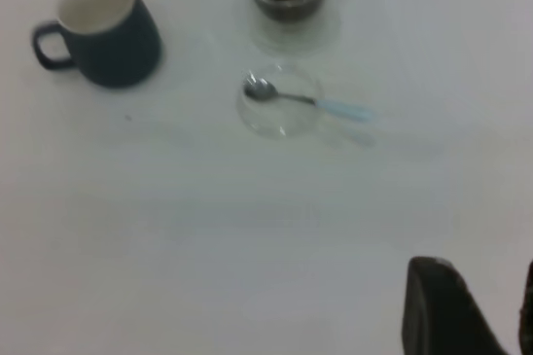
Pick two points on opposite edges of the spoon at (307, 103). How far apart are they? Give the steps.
Physical size ≈ 12.9 cm
Opposite edges: (243, 85), (367, 121)
Apparent size = √((367 - 243)² + (121 - 85)²) = 129 px
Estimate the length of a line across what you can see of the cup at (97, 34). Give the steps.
Physical size ≈ 11.1 cm
Opposite edges: (58, 1), (146, 76)
Apparent size = √((146 - 58)² + (76 - 1)²) = 116 px
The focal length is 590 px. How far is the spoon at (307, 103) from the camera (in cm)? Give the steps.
Distance = focal length · physical size / apparent size = 590 · 12.9 / 129 = 59.0 cm
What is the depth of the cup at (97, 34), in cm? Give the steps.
Distance = focal length · physical size / apparent size = 590 · 11.1 / 116 = 56.5 cm
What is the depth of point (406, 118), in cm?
56.1
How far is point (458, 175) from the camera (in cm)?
52.3
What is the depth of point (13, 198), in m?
0.574
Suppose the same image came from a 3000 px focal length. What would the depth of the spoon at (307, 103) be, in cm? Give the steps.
Distance = focal length · physical size / apparent size = 3000 · 12.9 / 129 = 300.0 cm
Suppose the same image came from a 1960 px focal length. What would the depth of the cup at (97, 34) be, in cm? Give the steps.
Distance = focal length · physical size / apparent size = 1960 · 11.1 / 116 = 187.6 cm
